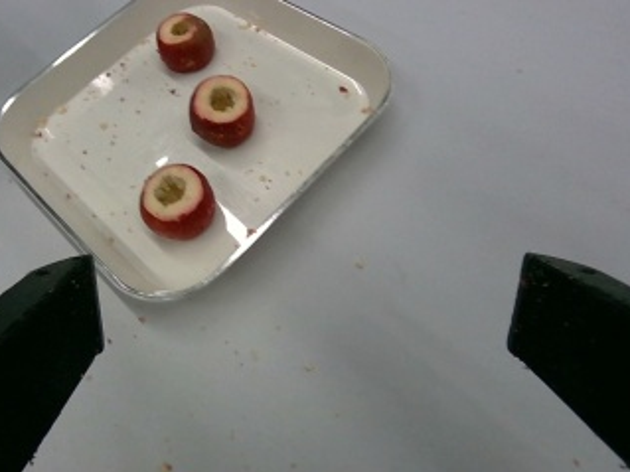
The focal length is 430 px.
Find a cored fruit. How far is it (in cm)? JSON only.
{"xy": [178, 198], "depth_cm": 17.2}
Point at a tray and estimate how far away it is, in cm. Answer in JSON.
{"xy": [91, 127], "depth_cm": 21.8}
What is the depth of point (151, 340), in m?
0.170
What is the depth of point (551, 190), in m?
0.170
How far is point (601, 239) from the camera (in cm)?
16.0
